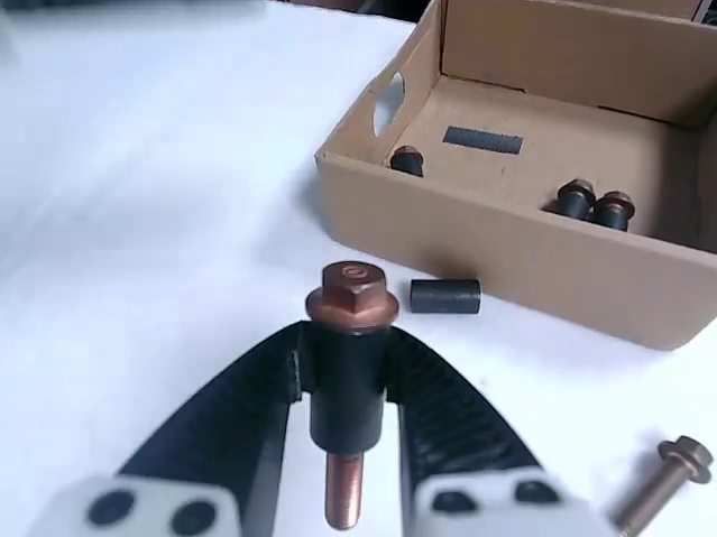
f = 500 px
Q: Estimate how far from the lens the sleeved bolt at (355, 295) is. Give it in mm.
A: 117 millimeters.
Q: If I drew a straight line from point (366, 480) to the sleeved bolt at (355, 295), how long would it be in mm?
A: 126 millimeters.
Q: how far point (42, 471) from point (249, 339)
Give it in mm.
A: 105 millimeters.
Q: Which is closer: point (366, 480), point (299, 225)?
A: Point (366, 480).
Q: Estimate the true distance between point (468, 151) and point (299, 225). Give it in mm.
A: 122 millimeters.
